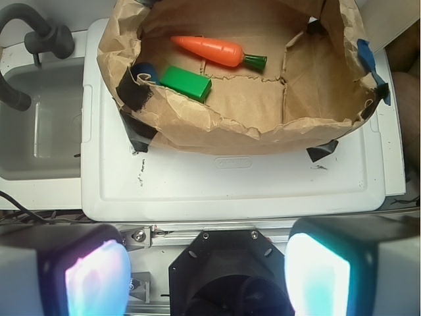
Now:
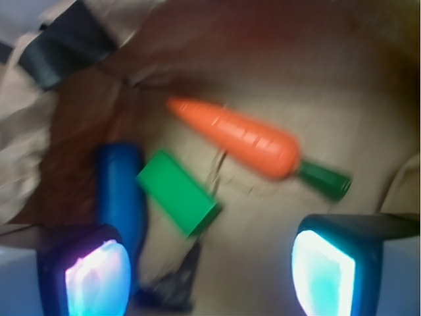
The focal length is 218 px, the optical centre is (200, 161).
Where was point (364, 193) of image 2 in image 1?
[274, 68]
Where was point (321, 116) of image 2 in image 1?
[247, 39]
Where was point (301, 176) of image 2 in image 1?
[245, 64]
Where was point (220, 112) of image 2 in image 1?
[201, 39]
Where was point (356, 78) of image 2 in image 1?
[259, 19]
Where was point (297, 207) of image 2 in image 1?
[246, 80]
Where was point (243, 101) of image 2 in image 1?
[209, 38]
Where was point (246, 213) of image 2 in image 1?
[223, 90]
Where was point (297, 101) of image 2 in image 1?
[235, 34]
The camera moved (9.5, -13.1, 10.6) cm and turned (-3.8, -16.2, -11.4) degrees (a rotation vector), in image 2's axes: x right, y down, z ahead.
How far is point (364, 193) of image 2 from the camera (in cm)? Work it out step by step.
Match in image 1: (274, 68)
Lens distortion: too large to triangulate
Depth by eye ≈ 12.8 cm
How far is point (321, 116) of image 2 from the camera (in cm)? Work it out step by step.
Match in image 1: (247, 39)
Lens distortion: too large to triangulate
Depth by eye ≈ 14.1 cm
